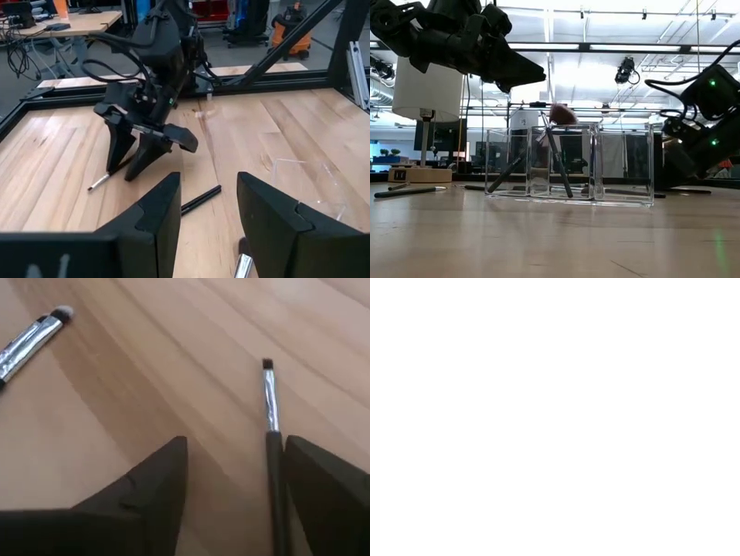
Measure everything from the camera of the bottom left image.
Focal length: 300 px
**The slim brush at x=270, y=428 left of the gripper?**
No.

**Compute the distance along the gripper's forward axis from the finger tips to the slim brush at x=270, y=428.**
0.009 m along the approach axis.

